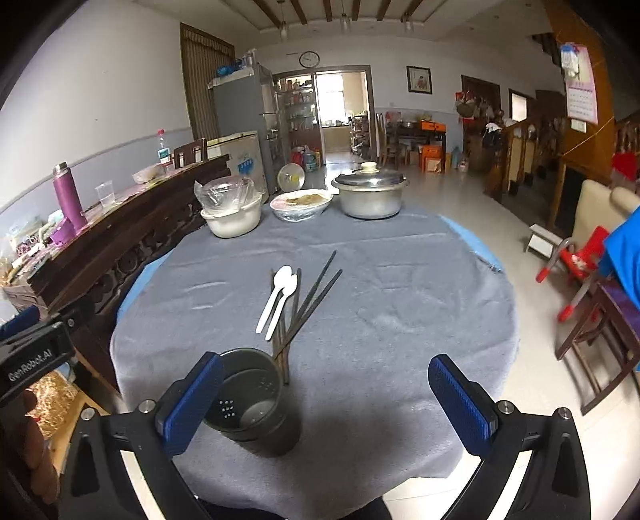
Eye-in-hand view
Ranking the point at (488, 224) and the lidded metal pot at (371, 191) by depth, the farther comes out as the point at (488, 224).
The plastic-covered bowl at (232, 216) sits 59.0 cm from the camera.
Measured from the camera, the point at (293, 470) is 19.4 cm away.
In this photo, of the point at (195, 339) and the point at (448, 237), the more distant one is the point at (448, 237).
From the lens, the point at (189, 180) is about 72.7 cm away.
The point at (480, 218) lies at roughly 201.5 cm from the camera.
